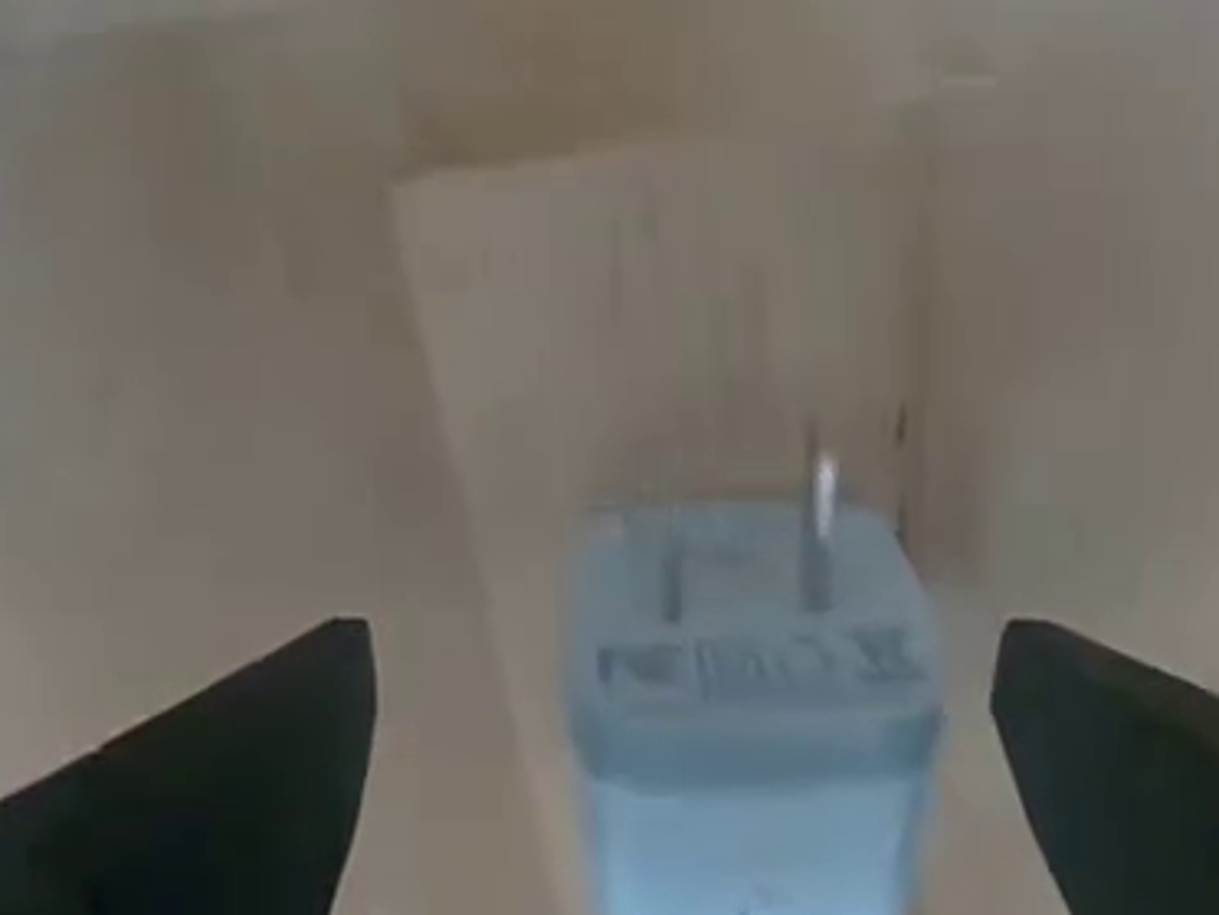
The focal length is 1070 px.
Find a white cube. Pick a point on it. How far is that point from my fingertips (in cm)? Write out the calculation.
Where the fingertips would meet: at (678, 697), depth ≈ 10.9 cm
White cube: at (748, 788), depth ≈ 9.9 cm
Ahead = object depth − fingertip depth = 9.9 − 10.9 = -1.0 cm
Right of the fingertips ≈ 0.6 cm
Down from the fingertips ≈ 0.7 cm
Total distance = √(ahead² + right² + down²) = √((-1.0)² + 0.6² + 0.7²) = 1.4 cm
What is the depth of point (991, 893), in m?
0.16
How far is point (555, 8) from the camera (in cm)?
9.8
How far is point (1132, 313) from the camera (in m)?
0.11
